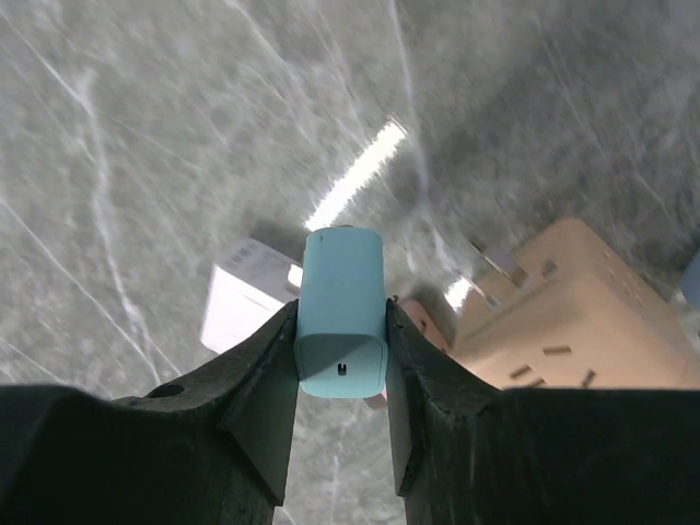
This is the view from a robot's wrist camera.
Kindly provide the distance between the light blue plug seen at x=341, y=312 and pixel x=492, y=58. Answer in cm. 10.3 centimeters
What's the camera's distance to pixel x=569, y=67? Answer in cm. 14.3 centimeters
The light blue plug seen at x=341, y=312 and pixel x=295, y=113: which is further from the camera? pixel x=295, y=113
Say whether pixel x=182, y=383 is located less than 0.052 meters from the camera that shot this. nope
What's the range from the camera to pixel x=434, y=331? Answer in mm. 203 millimeters
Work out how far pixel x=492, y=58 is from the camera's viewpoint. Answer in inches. 5.9 inches
